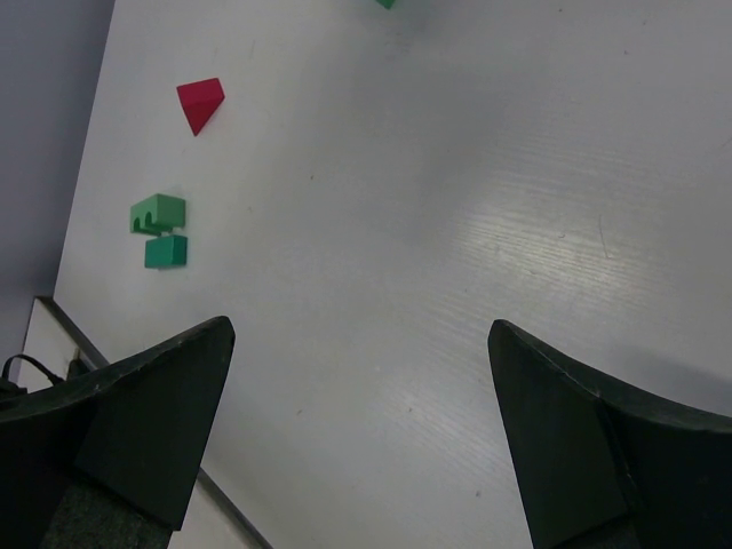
> does the tool need to go right to center on the green block seen at (158, 214)
Return a boolean.
false
> would 52cm of forward travel leave the gripper short of the green block seen at (158, 214)
Return a boolean.
false
